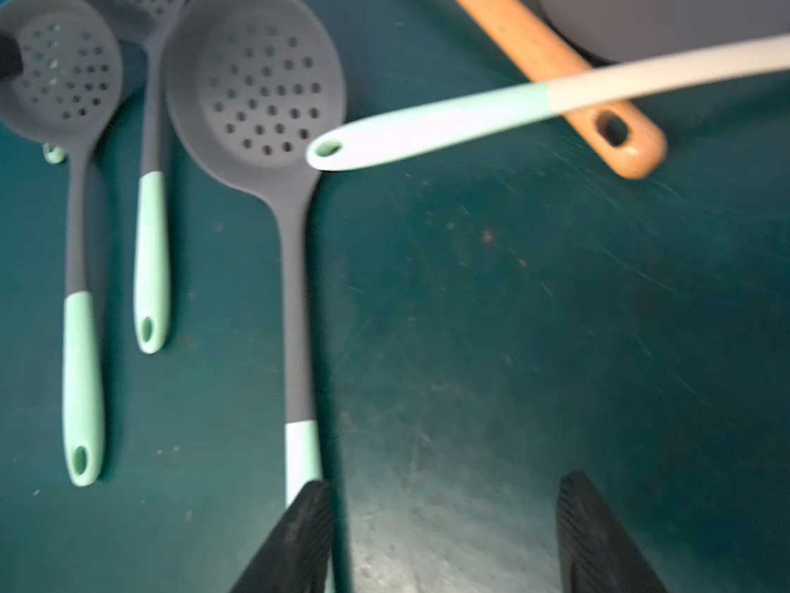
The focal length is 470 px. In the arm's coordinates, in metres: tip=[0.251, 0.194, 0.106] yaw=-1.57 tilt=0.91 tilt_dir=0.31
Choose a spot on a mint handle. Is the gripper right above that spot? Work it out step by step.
Mint handle: at (303, 450)
Going straight down, the gripper lands at: (526, 480)
Gap right in the image ≈ -0.095 m
Gap up in the image ≈ 0.009 m
Image right, in the arm's axes = (cos(yaw), sin(yaw)) = (cos(-1.57), sin(-1.57)) = (0.001, -1.000)
Image up, in the arm's axes = (-sin(yaw), cos(yaw)) = (1.000, 0.001)
Move = gap right × image right + gap up × image up = -0.095 × (0.001, -1.000) + 0.009 × (1.000, 0.001) = (0.009, 0.095) m
Target = tip + move = (0.251, 0.194) + (0.009, 0.095) = (0.260, 0.289) m
Length of the move = √(0.009² + 0.095²) = 0.095 m
Lined up (within 0.02 m)? 0.095 ≥ 0.02, so no
